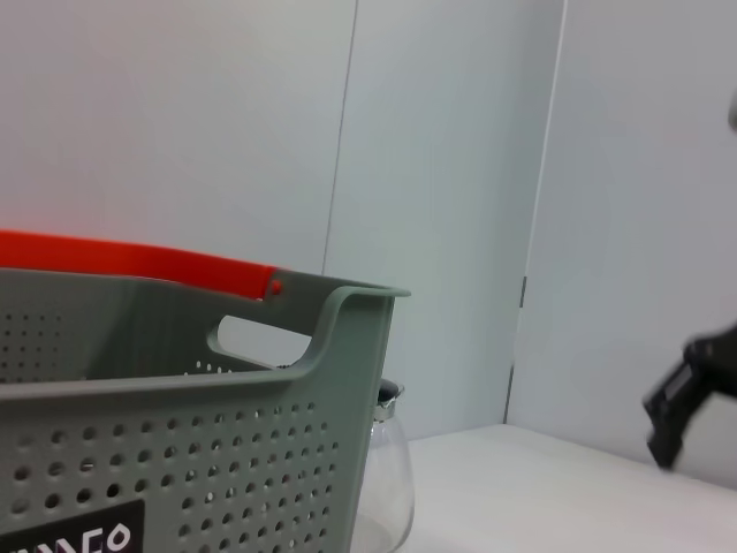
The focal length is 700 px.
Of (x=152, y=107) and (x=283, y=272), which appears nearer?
(x=283, y=272)

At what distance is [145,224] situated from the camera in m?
0.531

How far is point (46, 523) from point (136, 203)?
336 millimetres

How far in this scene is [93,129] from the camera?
0.492m

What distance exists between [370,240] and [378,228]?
1.6 centimetres

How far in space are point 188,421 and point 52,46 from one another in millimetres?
322

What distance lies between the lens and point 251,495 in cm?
28.7

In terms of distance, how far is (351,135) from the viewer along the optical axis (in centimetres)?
67.8

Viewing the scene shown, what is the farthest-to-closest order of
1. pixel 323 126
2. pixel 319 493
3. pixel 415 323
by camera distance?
pixel 415 323 → pixel 323 126 → pixel 319 493

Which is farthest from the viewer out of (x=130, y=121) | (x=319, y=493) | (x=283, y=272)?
(x=130, y=121)

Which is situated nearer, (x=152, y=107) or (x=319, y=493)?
(x=319, y=493)

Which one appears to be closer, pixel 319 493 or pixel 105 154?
pixel 319 493

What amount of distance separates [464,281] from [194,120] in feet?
1.384

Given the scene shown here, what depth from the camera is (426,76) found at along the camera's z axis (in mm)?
750

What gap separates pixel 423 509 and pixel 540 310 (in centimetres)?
42.5

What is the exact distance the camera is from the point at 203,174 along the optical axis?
0.562 metres

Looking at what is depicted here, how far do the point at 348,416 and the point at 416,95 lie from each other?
491mm

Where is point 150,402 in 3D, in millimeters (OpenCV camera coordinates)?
(-73, 42, 243)

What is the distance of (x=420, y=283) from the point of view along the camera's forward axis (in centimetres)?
79.4

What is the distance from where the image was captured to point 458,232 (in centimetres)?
83.3

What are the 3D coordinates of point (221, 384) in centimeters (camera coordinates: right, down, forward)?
(-5.1, 3.8, 25.6)

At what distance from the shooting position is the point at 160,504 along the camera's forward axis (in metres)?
0.252

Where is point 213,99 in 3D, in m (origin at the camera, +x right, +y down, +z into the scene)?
(-0.117, -0.144, 0.559)
